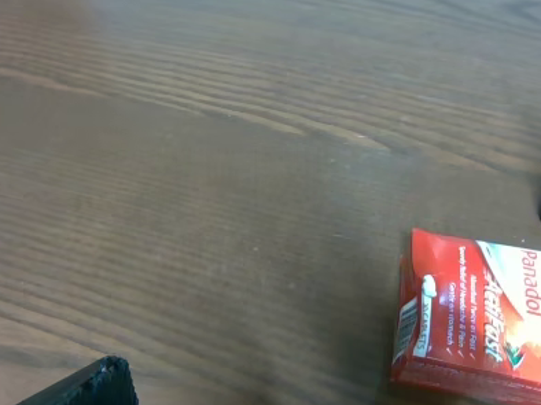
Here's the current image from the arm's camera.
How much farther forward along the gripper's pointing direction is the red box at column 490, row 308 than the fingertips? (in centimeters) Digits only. 9.2
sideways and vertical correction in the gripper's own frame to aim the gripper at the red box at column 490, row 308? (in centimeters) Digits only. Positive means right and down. [+7.1, +5.1]
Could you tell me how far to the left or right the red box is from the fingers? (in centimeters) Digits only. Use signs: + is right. +7.1
